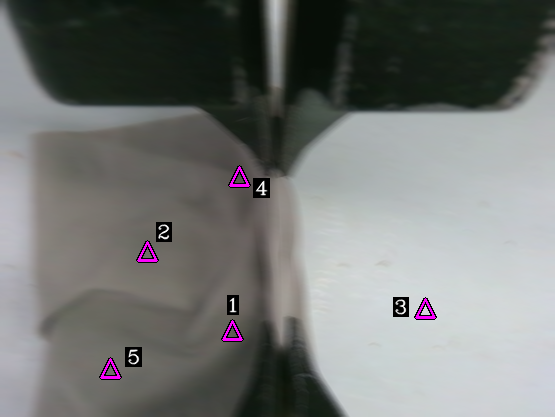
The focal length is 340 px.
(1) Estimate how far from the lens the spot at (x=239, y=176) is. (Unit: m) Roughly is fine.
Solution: Estimated at 0.17 m.
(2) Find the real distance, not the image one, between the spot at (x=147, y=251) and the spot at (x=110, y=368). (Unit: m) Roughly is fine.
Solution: About 0.06 m apart.
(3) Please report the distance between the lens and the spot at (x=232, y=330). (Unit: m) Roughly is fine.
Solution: Roughly 0.16 m.
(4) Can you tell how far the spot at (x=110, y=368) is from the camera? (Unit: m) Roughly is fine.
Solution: It's 0.16 m away.
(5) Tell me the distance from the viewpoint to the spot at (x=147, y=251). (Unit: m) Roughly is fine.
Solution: The camera is 0.16 m from the spot at (x=147, y=251).
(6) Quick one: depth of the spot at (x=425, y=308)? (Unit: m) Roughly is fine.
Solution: The depth is 0.17 m.
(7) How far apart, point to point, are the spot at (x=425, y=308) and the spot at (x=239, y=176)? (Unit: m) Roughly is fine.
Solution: Around 0.12 m, point to point.
